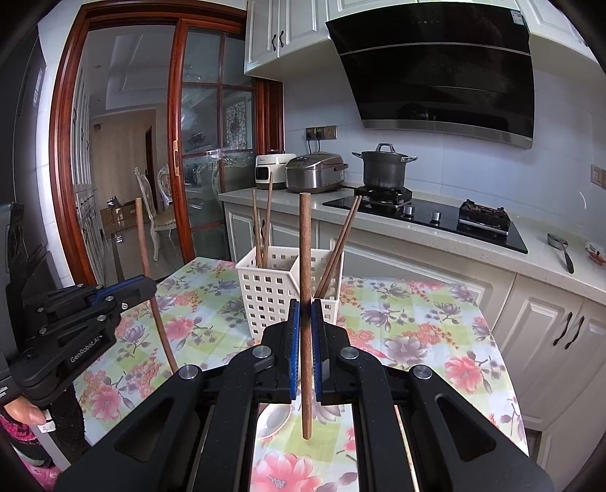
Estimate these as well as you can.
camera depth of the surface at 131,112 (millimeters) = 3532
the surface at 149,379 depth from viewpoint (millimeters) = 274
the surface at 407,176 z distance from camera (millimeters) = 1156
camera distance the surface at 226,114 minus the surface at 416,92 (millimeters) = 604
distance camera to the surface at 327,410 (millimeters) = 257
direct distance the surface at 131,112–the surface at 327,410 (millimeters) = 6140
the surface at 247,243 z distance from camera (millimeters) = 1349
